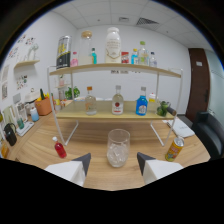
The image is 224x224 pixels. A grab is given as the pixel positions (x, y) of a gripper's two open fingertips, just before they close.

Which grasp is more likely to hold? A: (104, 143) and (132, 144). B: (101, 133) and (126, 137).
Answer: A

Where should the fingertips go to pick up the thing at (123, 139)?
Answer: [[104, 142], [133, 143]]

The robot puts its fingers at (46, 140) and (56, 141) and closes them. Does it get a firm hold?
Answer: No

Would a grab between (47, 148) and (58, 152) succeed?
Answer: No

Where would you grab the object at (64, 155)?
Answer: [[52, 146], [63, 144]]

